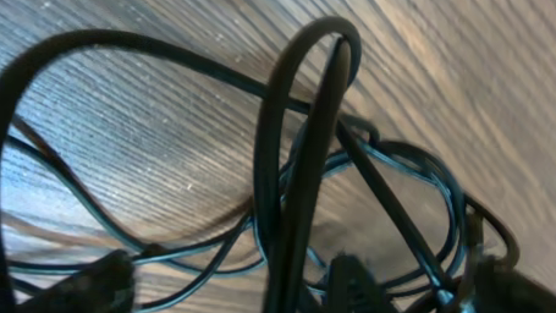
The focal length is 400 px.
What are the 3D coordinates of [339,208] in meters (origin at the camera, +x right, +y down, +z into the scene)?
(0.038, 0.031, 0.242)

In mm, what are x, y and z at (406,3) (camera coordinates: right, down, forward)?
(61, -73, 181)

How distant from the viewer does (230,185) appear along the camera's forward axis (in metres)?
0.210

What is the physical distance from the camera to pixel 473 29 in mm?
200

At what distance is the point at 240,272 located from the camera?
0.809 ft

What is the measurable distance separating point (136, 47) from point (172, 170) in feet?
0.202

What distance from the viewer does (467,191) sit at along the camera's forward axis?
0.271 metres

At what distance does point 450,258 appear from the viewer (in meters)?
0.308

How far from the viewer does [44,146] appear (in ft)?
0.563

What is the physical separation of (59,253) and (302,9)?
164 mm

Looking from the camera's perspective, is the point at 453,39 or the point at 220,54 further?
the point at 453,39

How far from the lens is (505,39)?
210mm

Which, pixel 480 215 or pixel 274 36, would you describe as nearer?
pixel 274 36

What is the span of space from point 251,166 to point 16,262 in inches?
4.64

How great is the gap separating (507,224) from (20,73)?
0.334 m

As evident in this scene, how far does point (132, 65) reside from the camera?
0.163 m

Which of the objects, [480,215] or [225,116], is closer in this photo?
[225,116]
